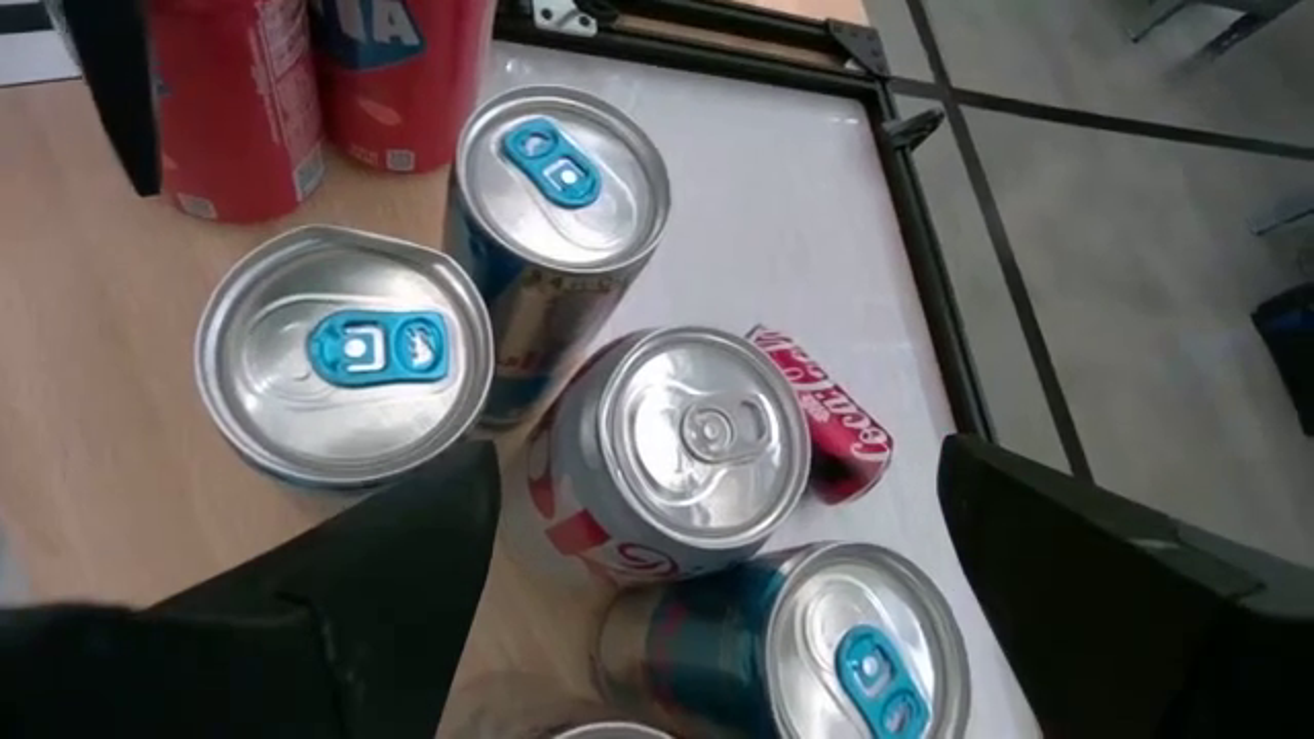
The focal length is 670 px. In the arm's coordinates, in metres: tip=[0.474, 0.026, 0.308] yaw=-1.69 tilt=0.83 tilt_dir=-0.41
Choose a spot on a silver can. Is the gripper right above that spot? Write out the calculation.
Silver can: at (653, 481)
Spot straight below the gripper: (643, 528)
Gap right in the picture ≈ 0.002 m
Gap up in the picture ≈ 0.010 m
Picture right, in the arm's axes = (cos(yaw), sin(yaw)) = (cos(-1.69), sin(-1.69)) = (-0.119, -0.993)
Picture up, in the arm's axes = (-sin(yaw), cos(yaw)) = (0.993, -0.119)
Move = gap right × picture right + gap up × picture up = 0.002 × (-0.119, -0.993) + 0.010 × (0.993, -0.119) = (0.010, -0.003) m
Goal = tip + move = (0.474, 0.026) + (0.010, -0.003) = (0.484, 0.023) m
Distance to move = √(0.010² + (-0.003)²) = 0.010 m
Lined up (within 0.02 m)? 0.010 < 0.02, so yes
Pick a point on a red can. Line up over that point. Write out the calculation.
Red can: at (230, 44)
Spot straight below the gripper: (643, 528)
Gap right in the picture ≈ -0.115 m
Gap up in the picture ≈ 0.126 m
Picture right, in the arm's axes = (cos(yaw), sin(yaw)) = (cos(-1.69), sin(-1.69)) = (-0.119, -0.993)
Picture up, in the arm's axes = (-sin(yaw), cos(yaw)) = (0.993, -0.119)
Move = gap right × picture right + gap up × picture up = -0.115 × (-0.119, -0.993) + 0.126 × (0.993, -0.119) = (0.139, 0.099) m
Goal = tip + move = (0.474, 0.026) + (0.139, 0.099) = (0.613, 0.125) m
Distance to move = √(0.139² + 0.099²) = 0.171 m
Lined up before moving (within 0.02 m)? 0.171 ≥ 0.02, so no
